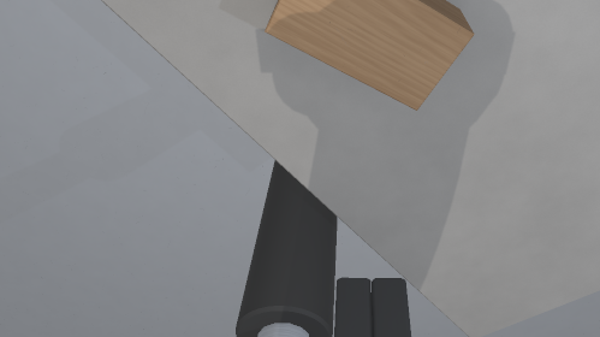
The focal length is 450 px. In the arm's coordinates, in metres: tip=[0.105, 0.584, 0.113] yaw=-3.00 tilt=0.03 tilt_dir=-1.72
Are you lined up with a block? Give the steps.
Block: at (367, 18)
Going straight down, the gripper lands at: (361, 48)
Gap right in the image: about 0.003 m
Gap up in the image: about 0.015 m
Image right, in the arm's axes = (cos(yaw), sin(yaw)) = (cos(-3.00), sin(-3.00)) = (-0.990, -0.141)
Image up, in the arm's axes = (-sin(yaw), cos(yaw)) = (0.141, -0.990)
Move = gap right * image right + gap up * image up = 0.003 * (-0.990, -0.141) + 0.015 * (0.141, -0.990) = (-0.001, -0.015) m
Goal = tip + move = (0.105, 0.584) + (-0.001, -0.015) = (0.104, 0.569) m
Length of the move = sqrt((-0.001)^2 + (-0.015)^2) = 0.015 m
Lined up (within 0.02 m)? 0.015 < 0.02, so yes
